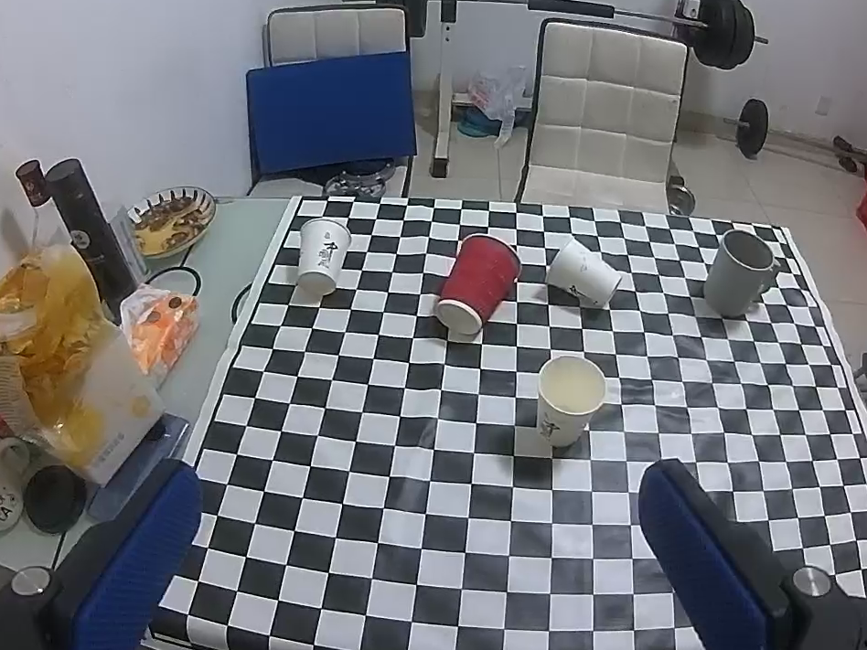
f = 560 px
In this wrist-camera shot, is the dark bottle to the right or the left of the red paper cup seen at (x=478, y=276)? left
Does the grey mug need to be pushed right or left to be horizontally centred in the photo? left
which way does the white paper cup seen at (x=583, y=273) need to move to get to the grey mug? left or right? right
